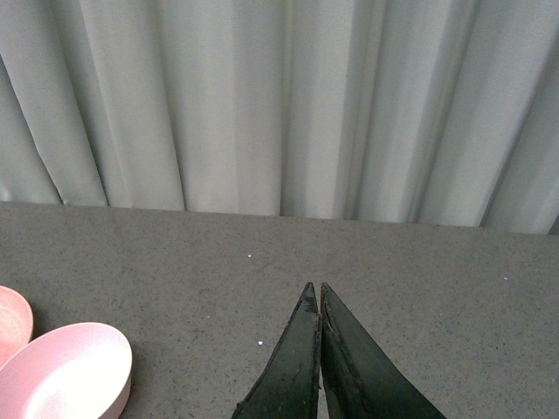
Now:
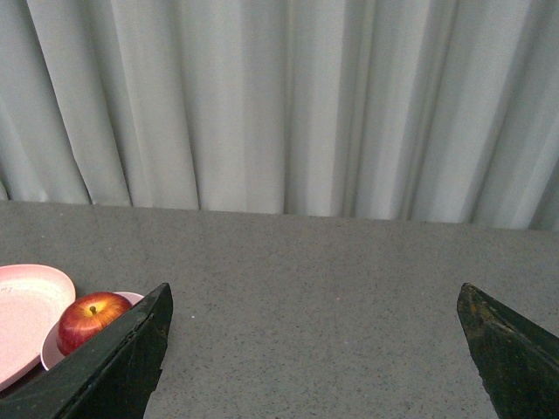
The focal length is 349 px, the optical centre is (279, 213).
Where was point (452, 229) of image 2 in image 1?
[467, 234]
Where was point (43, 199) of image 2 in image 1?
[5, 198]
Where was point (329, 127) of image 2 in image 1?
[333, 119]
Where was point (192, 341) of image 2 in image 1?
[175, 380]
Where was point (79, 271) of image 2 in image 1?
[43, 289]
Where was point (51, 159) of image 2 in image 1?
[12, 153]
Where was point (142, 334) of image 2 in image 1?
on the gripper
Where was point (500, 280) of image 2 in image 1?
[526, 297]
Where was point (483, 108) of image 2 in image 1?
[509, 99]
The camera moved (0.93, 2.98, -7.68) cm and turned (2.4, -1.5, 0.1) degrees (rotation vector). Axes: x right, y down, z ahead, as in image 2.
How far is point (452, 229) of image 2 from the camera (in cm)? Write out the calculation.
Match in image 1: (467, 234)
Lens distortion: small
With the camera's turn undone = (467, 234) rotated by (-2.4, 1.5, -0.1) degrees = (480, 249)
Parallax in x = 480 − 452 = 28 px
Pixels from centre = 480 − 279 = 201 px
Depth = (focal length × move right − pixels from centre × move ahead) ÷ parallax = (349 × 0.93 − 201 × (-7.68)) ÷ 28 = (324.57 − (-1543.68)) ÷ 28 = 1868.25 ÷ 28 = 66.7 cm
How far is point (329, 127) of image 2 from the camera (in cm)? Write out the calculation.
Match in image 1: (333, 119)
Lens distortion: small
With the camera's turn undone = (333, 119) rotated by (-2.4, 1.5, -0.1) degrees = (342, 134)
Parallax in x = 342 − 329 = 13 px
Pixels from centre = 342 − 279 = 63 px
Depth = (focal length × move right − pixels from centre × move ahead) ÷ parallax = (349 × 0.93 − 63 × (-7.68)) ÷ 13 = (324.57 − (-483.84)) ÷ 13 = 808.41 ÷ 13 = 62.2 cm
